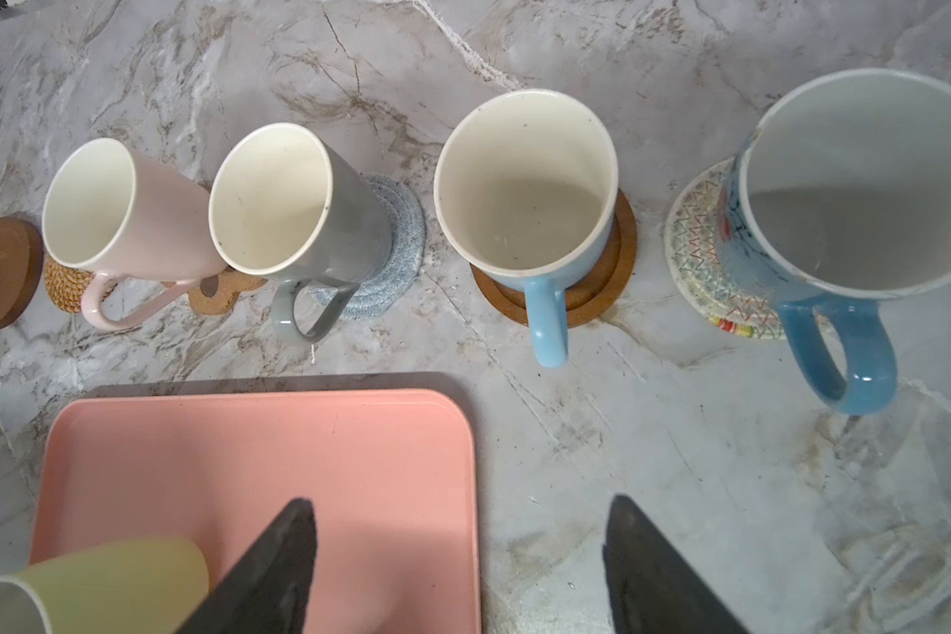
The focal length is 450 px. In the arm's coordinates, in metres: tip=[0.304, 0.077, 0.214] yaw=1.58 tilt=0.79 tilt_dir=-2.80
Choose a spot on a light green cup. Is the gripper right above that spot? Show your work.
Light green cup: pixel (91, 609)
Where the gripper would land: (556, 439)
Offset right in the image ≈ -0.231 m
Offset up in the image ≈ -0.074 m
Image right, in the arm's axes = (cos(yaw), sin(yaw)) = (cos(1.58), sin(1.58)) = (-0.009, 1.000)
Image up, in the arm's axes = (-sin(yaw), cos(yaw)) = (-1.000, -0.009)
Move = offset right × image right + offset up × image up = -0.231 × (-0.009, 1.000) + (-0.074) × (-1.000, -0.009) = (0.076, -0.230) m
New position = tip + move = (0.304, 0.077) + (0.076, -0.230) = (0.380, -0.153) m
Distance to move = √(0.076² + (-0.230)²) = 0.242 m
Lined up (within 0.02 m)? 0.242 ≥ 0.02, so no
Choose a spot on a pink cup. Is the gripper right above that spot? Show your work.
Pink cup: pixel (144, 194)
Where the gripper would land: (556, 439)
Offset right in the image ≈ -0.234 m
Offset up in the image ≈ 0.140 m
Image right, in the arm's axes = (cos(yaw), sin(yaw)) = (cos(1.58), sin(1.58)) = (-0.009, 1.000)
Image up, in the arm's axes = (-sin(yaw), cos(yaw)) = (-1.000, -0.009)
Move = offset right × image right + offset up × image up = -0.234 × (-0.009, 1.000) + 0.140 × (-1.000, -0.009) = (-0.138, -0.235) m
New position = tip + move = (0.304, 0.077) + (-0.138, -0.235) = (0.166, -0.158) m
Distance to move = √((-0.138)² + (-0.235)²) = 0.273 m
Lined up (within 0.02 m)? 0.273 ≥ 0.02, so no
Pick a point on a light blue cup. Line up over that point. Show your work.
Light blue cup: pixel (865, 199)
Where the gripper would land: (556, 439)
Offset right in the image ≈ 0.155 m
Offset up in the image ≈ 0.108 m
Image right, in the arm's axes = (cos(yaw), sin(yaw)) = (cos(1.58), sin(1.58)) = (-0.009, 1.000)
Image up, in the arm's axes = (-sin(yaw), cos(yaw)) = (-1.000, -0.009)
Move = offset right × image right + offset up × image up = 0.155 × (-0.009, 1.000) + 0.108 × (-1.000, -0.009) = (-0.109, 0.154) m
New position = tip + move = (0.304, 0.077) + (-0.109, 0.154) = (0.195, 0.231) m
Distance to move = √((-0.109)² + 0.154²) = 0.189 m
Lined up already (within 0.02 m)? 0.189 ≥ 0.02, so no
